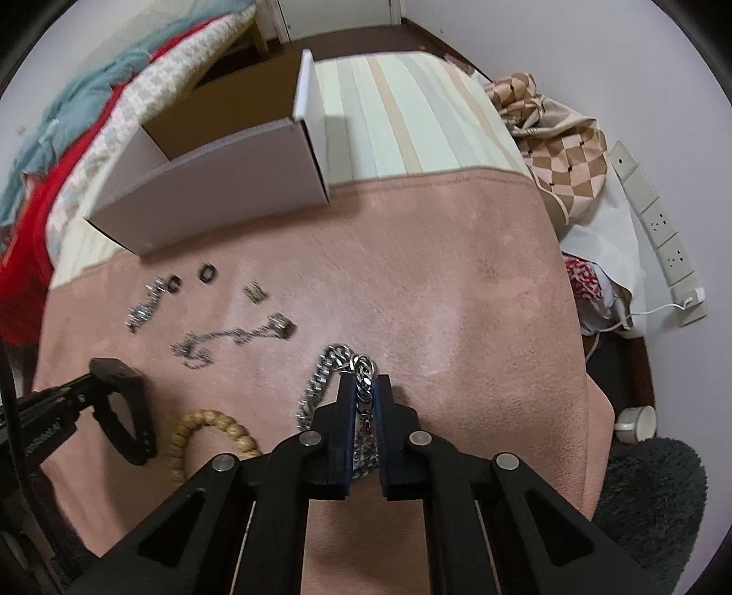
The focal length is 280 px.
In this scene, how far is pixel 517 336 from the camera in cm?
13.6

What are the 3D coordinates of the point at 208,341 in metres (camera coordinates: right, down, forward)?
(-0.095, 0.019, 0.153)

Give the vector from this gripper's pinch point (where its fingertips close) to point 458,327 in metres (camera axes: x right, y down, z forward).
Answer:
(0.048, -0.028, 0.012)

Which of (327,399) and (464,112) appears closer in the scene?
(327,399)

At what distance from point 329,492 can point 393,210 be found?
15.5 centimetres

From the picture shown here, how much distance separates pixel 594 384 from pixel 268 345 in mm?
237

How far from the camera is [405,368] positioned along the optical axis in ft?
0.453

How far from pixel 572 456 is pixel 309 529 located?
0.151 m

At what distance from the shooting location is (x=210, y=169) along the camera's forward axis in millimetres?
125

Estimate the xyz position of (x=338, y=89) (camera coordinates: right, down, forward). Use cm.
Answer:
(-2.7, -23.0, 22.5)

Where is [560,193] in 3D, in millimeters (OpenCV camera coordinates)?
(388, -233, 422)

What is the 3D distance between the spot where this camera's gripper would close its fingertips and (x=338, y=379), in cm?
1.8

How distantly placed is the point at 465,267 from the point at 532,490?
0.405 feet

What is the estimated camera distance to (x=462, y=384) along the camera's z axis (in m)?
0.132

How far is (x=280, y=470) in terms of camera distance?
2.38 inches

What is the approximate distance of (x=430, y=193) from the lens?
16.9 centimetres

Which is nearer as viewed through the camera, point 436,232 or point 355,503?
point 355,503

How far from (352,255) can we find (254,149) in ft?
0.268

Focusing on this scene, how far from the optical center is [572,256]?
1.458 ft

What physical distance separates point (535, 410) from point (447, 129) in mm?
213

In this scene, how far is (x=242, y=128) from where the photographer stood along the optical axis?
0.204m

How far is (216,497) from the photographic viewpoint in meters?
0.048

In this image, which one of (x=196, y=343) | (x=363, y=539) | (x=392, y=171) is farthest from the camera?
(x=392, y=171)

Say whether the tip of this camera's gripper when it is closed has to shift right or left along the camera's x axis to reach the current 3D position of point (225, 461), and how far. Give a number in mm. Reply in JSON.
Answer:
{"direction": "left", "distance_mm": 38}

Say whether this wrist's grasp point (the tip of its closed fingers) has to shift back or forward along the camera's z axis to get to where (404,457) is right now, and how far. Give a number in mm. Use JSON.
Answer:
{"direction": "back", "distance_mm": 59}

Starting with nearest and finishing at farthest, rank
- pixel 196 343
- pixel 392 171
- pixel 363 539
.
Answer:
pixel 363 539 → pixel 196 343 → pixel 392 171

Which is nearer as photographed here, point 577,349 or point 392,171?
point 577,349
